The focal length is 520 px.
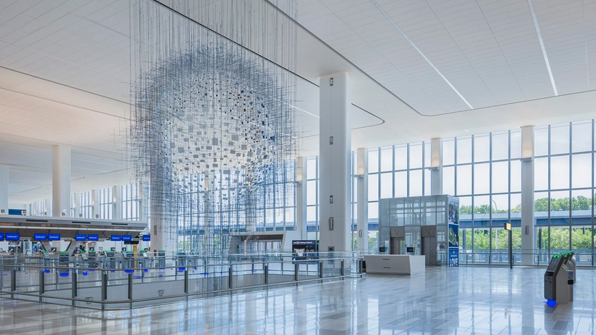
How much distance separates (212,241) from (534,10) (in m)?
10.8

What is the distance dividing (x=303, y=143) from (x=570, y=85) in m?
15.7

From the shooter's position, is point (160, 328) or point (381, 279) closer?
point (160, 328)

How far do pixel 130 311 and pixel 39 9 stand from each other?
9157 millimetres

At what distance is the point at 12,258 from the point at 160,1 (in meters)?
7.58

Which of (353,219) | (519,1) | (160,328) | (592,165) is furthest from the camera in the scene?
(353,219)

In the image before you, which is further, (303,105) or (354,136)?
(354,136)

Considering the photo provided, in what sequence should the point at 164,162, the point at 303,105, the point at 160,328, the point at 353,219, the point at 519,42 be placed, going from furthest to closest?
the point at 353,219, the point at 303,105, the point at 519,42, the point at 164,162, the point at 160,328

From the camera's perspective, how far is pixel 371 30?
52.3 ft

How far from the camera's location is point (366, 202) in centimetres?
3614

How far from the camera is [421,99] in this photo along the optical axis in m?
24.1

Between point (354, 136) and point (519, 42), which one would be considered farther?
point (354, 136)

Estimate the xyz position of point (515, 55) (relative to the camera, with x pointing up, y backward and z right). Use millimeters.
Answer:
(3906, -18230, 7585)

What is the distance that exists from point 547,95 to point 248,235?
1733cm

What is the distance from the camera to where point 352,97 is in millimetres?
23695

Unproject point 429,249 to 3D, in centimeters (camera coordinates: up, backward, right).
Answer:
(-438, -2805, 706)

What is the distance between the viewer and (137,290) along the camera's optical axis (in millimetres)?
12642

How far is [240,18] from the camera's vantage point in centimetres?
1471

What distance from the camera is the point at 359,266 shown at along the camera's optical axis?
18990 millimetres

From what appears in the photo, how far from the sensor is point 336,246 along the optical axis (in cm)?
1956

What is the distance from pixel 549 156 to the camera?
31.0 m

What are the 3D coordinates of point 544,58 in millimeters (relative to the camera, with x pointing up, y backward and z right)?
(3866, -18495, 8737)

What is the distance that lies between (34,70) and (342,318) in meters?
15.8
